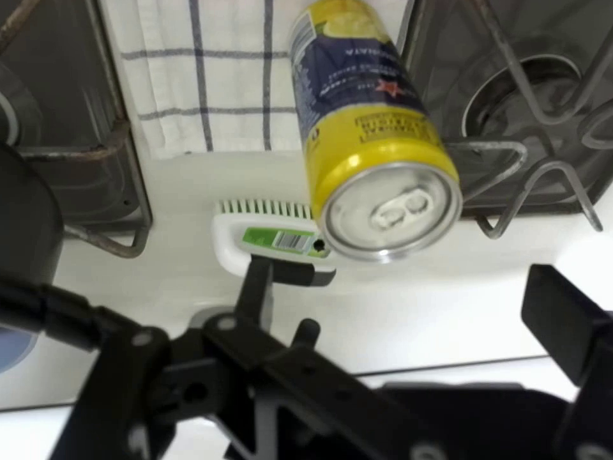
The distance between the lens and the surface at (548, 224) is 43 cm.
The estimated depth of the checked towel at (217, 76) from the camera is 28 cm.
Depth-wise, of the can at (376, 115) and the white brush at (274, 236), the nearer is the can.
